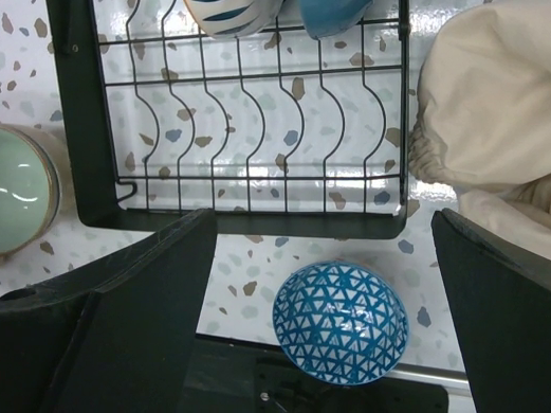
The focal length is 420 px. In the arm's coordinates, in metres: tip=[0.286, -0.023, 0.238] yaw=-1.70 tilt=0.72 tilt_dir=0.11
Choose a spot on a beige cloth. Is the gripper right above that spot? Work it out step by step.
Beige cloth: pixel (537, 90)
Going straight down, the gripper lands at: (377, 140)
Offset right in the picture ≈ 0.112 m
Offset up in the picture ≈ 0.044 m
Picture right, in the arm's axes = (cos(yaw), sin(yaw)) = (cos(-1.70), sin(-1.70)) = (-0.129, -0.992)
Picture up, in the arm's axes = (-sin(yaw), cos(yaw)) = (0.992, -0.129)
Move = offset right * picture right + offset up * picture up = 0.112 * (-0.129, -0.992) + 0.044 * (0.992, -0.129) = (0.029, -0.117) m
Target = tip + move = (0.286, -0.023) + (0.029, -0.117) = (0.315, -0.140) m
Distance to move = sqrt(0.029^2 + (-0.117)^2) = 0.121 m
Lined up (within 0.02 m)? 0.121 >= 0.02, so no
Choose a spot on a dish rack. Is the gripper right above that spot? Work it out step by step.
Dish rack: pixel (274, 129)
Going straight down, the gripper lands at: (377, 140)
Offset right in the picture ≈ -0.096 m
Offset up in the picture ≈ 0.007 m
Picture right, in the arm's axes = (cos(yaw), sin(yaw)) = (cos(-1.70), sin(-1.70)) = (-0.129, -0.992)
Picture up, in the arm's axes = (-sin(yaw), cos(yaw)) = (0.992, -0.129)
Move = offset right * picture right + offset up * picture up = -0.096 * (-0.129, -0.992) + 0.007 * (0.992, -0.129) = (0.019, 0.094) m
Target = tip + move = (0.286, -0.023) + (0.019, 0.094) = (0.305, 0.071) m
Distance to move = sqrt(0.019^2 + 0.094^2) = 0.096 m
Lined up (within 0.02 m)? 0.096 >= 0.02, so no
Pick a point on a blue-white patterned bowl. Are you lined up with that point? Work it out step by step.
Blue-white patterned bowl: pixel (341, 320)
Going straight down, the gripper lands at: (377, 140)
Offset right in the picture ≈ -0.031 m
Offset up in the picture ≈ -0.175 m
Picture right, in the arm's axes = (cos(yaw), sin(yaw)) = (cos(-1.70), sin(-1.70)) = (-0.129, -0.992)
Picture up, in the arm's axes = (-sin(yaw), cos(yaw)) = (0.992, -0.129)
Move = offset right * picture right + offset up * picture up = -0.031 * (-0.129, -0.992) + (-0.175) * (0.992, -0.129) = (-0.170, 0.053) m
Target = tip + move = (0.286, -0.023) + (-0.170, 0.053) = (0.116, 0.030) m
Distance to move = sqrt((-0.170)^2 + 0.053^2) = 0.178 m
Lined up (within 0.02 m)? 0.178 >= 0.02, so no
